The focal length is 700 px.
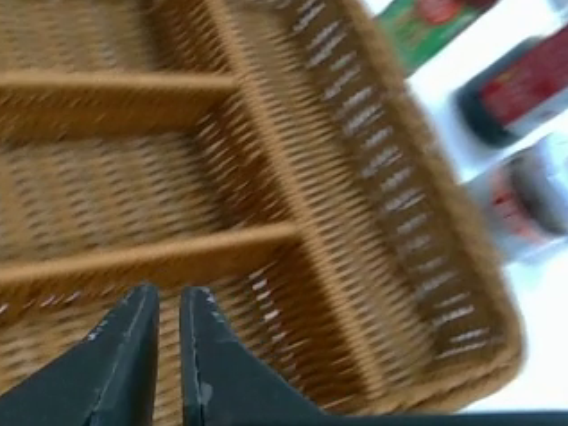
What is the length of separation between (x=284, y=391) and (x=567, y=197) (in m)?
0.37

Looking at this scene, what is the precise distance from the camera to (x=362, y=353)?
12.74 inches

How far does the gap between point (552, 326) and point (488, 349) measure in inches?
6.39

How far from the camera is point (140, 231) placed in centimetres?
34.2

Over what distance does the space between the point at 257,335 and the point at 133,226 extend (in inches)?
3.27

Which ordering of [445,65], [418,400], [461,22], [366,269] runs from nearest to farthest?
[418,400]
[366,269]
[461,22]
[445,65]

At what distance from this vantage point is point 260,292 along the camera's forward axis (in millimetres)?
358

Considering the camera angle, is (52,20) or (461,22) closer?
(52,20)

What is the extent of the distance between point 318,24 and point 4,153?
0.23 meters

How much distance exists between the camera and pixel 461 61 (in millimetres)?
626

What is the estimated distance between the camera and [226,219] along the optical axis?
373 millimetres

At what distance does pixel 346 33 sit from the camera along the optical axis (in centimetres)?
45.2

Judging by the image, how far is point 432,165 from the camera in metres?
0.42

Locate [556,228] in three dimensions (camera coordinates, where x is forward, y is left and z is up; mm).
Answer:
(438, -160, -9)

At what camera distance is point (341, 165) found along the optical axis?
17.82 inches

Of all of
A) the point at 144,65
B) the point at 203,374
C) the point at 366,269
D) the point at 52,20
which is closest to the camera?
the point at 203,374

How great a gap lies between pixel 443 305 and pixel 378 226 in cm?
6.2

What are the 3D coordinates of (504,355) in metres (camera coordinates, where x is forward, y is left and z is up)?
(0.376, -0.112, -0.074)

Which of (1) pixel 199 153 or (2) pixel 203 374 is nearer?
(2) pixel 203 374

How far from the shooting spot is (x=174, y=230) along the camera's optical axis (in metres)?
0.35

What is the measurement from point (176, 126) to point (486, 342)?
0.675ft

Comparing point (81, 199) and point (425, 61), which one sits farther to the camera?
point (425, 61)

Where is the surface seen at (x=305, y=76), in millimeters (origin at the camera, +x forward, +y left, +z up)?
(472, -13, 91)
